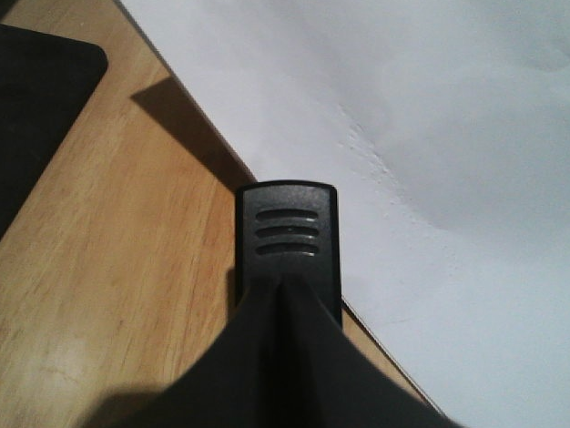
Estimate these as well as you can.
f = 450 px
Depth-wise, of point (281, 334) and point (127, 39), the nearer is point (281, 334).
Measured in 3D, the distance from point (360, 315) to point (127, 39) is 221 millimetres.
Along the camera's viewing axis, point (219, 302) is 206 millimetres out.
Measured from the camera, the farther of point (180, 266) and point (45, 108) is point (45, 108).
